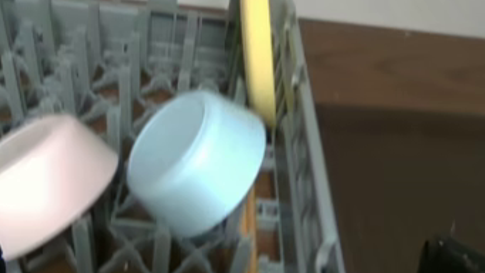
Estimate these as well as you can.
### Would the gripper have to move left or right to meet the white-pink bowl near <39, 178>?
Left, as far as I can tell.

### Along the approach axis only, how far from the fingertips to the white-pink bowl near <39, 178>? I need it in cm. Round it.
17 cm in the pointing direction.

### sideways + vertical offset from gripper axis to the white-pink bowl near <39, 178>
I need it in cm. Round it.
It's 11 cm to the left and 10 cm down in the gripper's frame.

